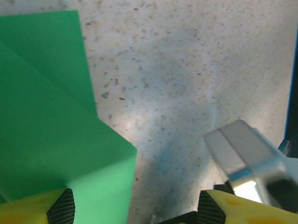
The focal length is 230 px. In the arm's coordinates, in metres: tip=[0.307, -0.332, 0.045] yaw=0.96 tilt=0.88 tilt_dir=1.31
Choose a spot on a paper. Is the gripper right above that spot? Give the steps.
Paper: at (32, 127)
Where the gripper would land: (112, 188)
Gap right in the image ≈ -0.031 m
Gap up in the image ≈ 0.033 m
Image right, in the arm's axes = (cos(yaw), sin(yaw)) = (cos(0.96), sin(0.96)) = (0.574, 0.819)
Image up, in the arm's axes = (-sin(yaw), cos(yaw)) = (-0.819, 0.574)
Move = gap right × image right + gap up × image up = -0.031 × (0.574, 0.819) + 0.033 × (-0.819, 0.574) = (-0.045, -0.006) m
Target = tip + move = (0.307, -0.332) + (-0.045, -0.006) = (0.262, -0.338) m
Distance to move = √((-0.045)² + (-0.006)²) = 0.045 m
Lined up (within 0.02 m)? 0.045 ≥ 0.02, so no
